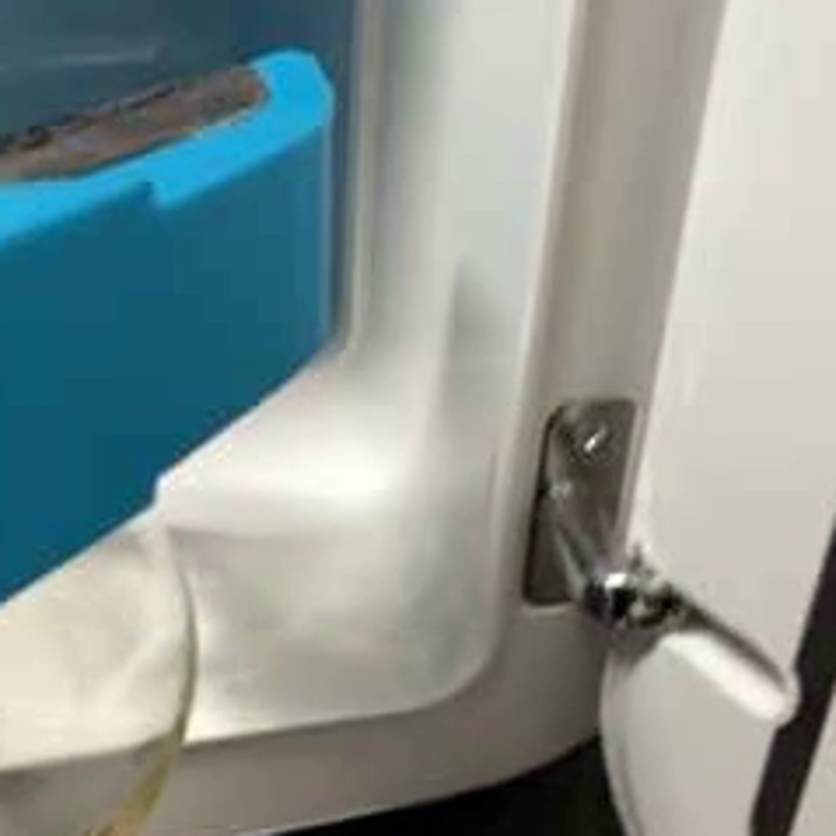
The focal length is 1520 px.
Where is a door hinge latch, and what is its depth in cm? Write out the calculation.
Position in the image: (589, 564)
Edges: (558, 411), (613, 631)
Span in pixels = sqrt((613 - 558)**2 + (631 - 411)**2) = 227 px
Real span ~ 2.8 cm
Depth = focal length * real span / span in pixels = 1520 * 2.8 / 227 = 18.7 cm
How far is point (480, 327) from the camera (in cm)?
20.3
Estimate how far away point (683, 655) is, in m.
0.19
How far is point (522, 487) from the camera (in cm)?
20.1
